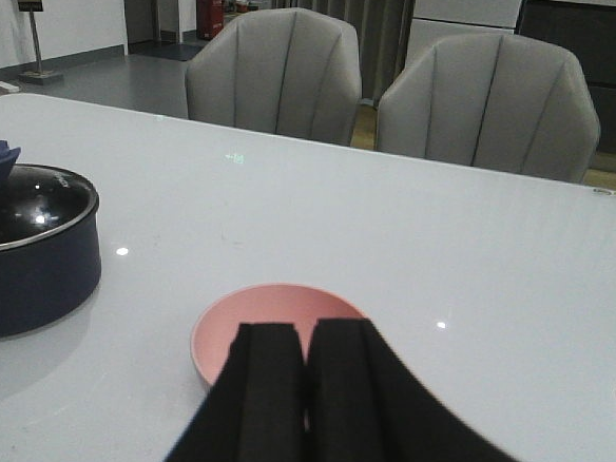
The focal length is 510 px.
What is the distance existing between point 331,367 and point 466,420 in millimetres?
336

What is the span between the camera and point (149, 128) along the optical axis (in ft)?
3.10

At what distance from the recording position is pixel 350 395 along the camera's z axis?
97mm

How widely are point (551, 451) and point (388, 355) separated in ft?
1.12

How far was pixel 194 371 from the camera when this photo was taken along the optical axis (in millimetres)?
423

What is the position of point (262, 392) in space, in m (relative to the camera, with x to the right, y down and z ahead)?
(-0.008, 0.029, 0.094)

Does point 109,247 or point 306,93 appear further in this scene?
point 306,93

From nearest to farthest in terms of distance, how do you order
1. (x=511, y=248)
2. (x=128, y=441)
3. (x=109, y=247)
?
1. (x=128, y=441)
2. (x=109, y=247)
3. (x=511, y=248)

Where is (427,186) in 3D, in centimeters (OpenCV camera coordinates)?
(18.3, -6.9, 79.0)

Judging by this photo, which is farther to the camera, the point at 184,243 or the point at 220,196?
the point at 220,196

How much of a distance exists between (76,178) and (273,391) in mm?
478

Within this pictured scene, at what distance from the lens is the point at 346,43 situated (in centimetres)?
130.4

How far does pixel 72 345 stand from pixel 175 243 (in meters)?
0.18

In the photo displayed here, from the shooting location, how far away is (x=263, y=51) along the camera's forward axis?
1370 mm

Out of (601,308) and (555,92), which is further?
(555,92)

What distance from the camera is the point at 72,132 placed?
0.90 metres

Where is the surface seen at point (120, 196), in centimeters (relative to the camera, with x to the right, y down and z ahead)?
(-25.1, -4.6, 69.1)

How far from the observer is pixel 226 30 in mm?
1359

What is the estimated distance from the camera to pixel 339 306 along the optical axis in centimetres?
43.9

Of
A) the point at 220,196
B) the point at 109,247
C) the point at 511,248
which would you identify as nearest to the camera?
the point at 109,247

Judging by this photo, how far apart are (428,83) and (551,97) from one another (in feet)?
0.88

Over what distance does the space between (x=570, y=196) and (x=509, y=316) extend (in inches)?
14.17

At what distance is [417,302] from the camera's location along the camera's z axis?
52.5cm
